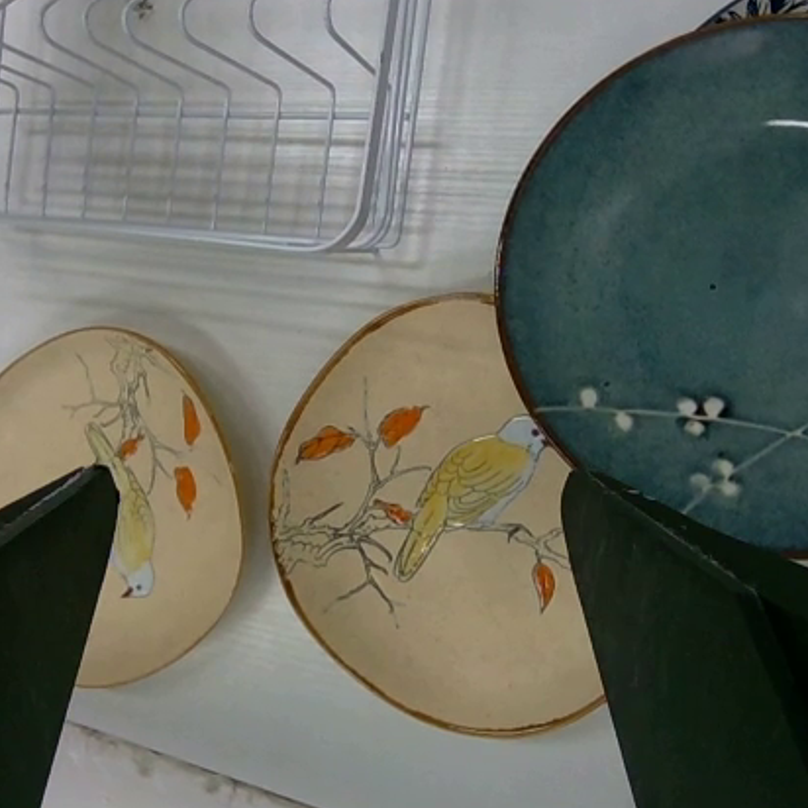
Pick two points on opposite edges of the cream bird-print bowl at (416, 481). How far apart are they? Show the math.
True span ≈ 19.7 cm
Edges: (390, 312), (454, 729)
Span in pixels = sqrt((454 - 390)^2 + (729 - 312)^2) = 422 px
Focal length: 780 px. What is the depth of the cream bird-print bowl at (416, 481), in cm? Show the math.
Depth = focal length * true span / span in pixels = 780 * 19.7 / 422 = 36.4 cm
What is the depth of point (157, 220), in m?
0.451
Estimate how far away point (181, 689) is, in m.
0.439
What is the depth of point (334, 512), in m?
0.394
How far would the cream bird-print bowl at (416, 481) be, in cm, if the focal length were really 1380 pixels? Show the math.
Depth = focal length * true span / span in pixels = 1380 * 19.7 / 422 = 64.4 cm
